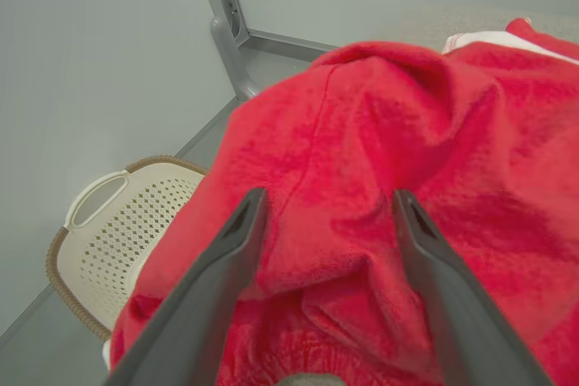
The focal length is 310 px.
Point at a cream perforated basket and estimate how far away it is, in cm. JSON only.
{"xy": [118, 231], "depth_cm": 51.3}
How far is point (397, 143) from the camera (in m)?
0.110
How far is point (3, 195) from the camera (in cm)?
37.9
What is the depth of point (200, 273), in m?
0.073
